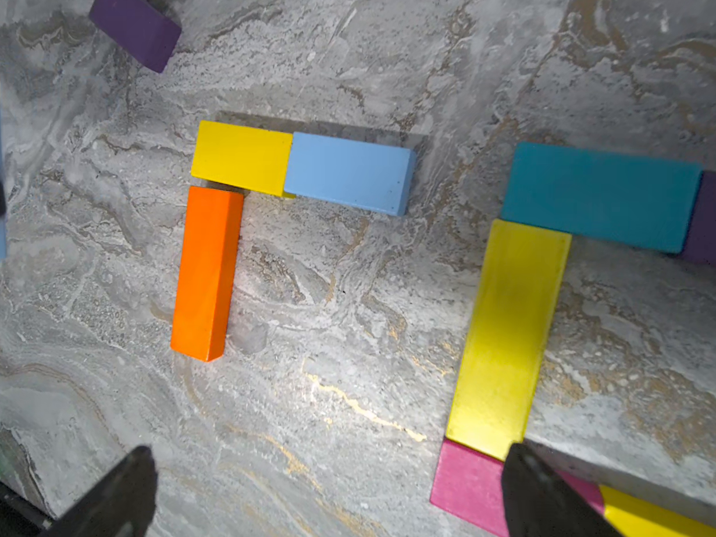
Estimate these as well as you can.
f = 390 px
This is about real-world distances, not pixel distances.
the spot at pixel (x=505, y=207) / the spot at pixel (x=503, y=473) distance	95 mm.
distance from camera to the spot at pixel (x=306, y=426)	211 mm.
larger camera distance the spot at pixel (x=107, y=378) or the spot at pixel (x=503, y=473)	The spot at pixel (x=107, y=378).
range to the spot at pixel (x=85, y=446)	271 mm.
range the spot at pixel (x=85, y=446) to the spot at pixel (x=107, y=378)	53 mm.
